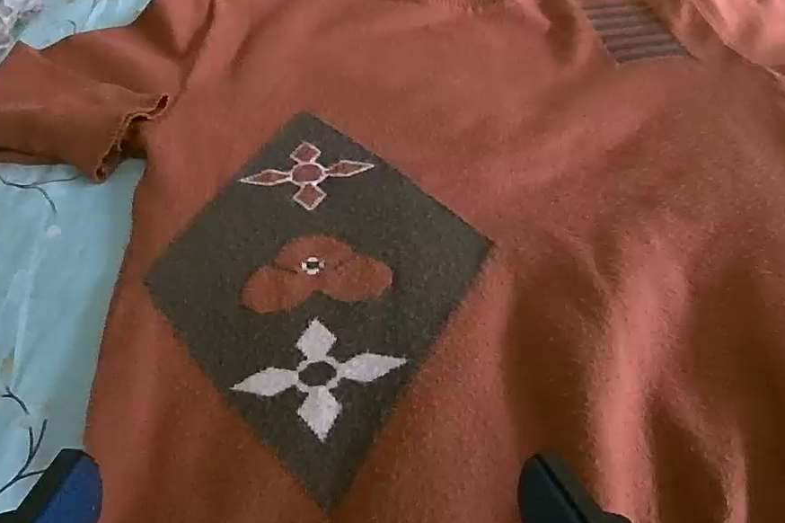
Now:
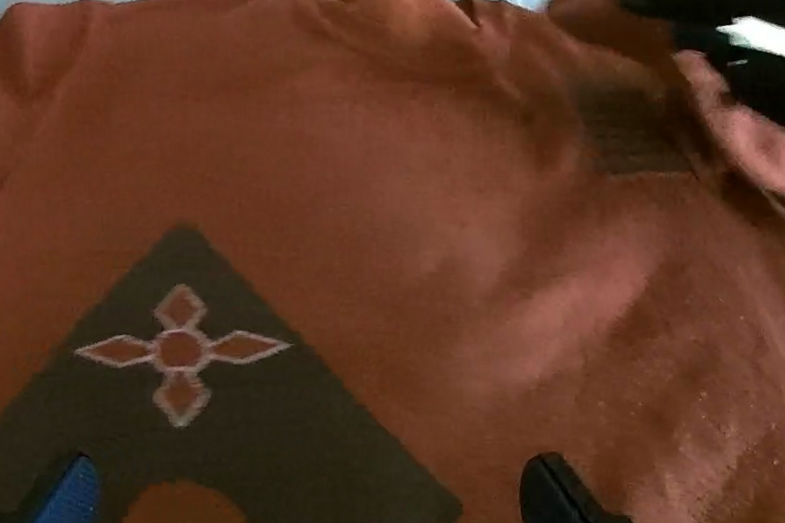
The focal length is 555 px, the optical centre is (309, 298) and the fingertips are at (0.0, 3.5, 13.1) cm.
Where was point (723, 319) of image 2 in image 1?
[704, 143]
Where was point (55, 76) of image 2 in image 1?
[197, 39]
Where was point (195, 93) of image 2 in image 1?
[300, 39]
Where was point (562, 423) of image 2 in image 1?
[568, 203]
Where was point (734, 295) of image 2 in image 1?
[716, 128]
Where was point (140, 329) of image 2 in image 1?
[281, 165]
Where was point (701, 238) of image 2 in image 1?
[690, 95]
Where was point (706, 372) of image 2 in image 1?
[687, 174]
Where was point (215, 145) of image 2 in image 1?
[319, 67]
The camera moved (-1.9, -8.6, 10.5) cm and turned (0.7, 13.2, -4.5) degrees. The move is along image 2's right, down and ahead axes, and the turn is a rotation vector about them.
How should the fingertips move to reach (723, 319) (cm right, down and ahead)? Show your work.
Match in image 1: (704, 143)
Lens distortion: too large to triangulate
Estimated depth ≈ 21.9 cm
Right of the camera ≈ 20.6 cm
Down from the camera ≈ 1.0 cm
From the fingertips = (right, down, depth) - fingertips = (20.6, 1.0, 21.9) - (0.0, 3.5, 13.1) = (20.6, -2.5, 8.8) cm
Would the fingertips close on that exact spot? no
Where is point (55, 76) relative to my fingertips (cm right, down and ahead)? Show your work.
Match in image 1: (197, 39)
Lens distortion: too large to triangulate
Estimated depth ≈ 26.7 cm
Right of the camera ≈ -14.1 cm
Down from the camera ≈ -12.3 cm
From the fingertips = (right, down, depth) - fingertips = (-14.1, -12.3, 26.7) - (0.0, 3.5, 13.1) = (-14.1, -15.8, 13.6) cm
Would the fingertips close on that exact spot? no
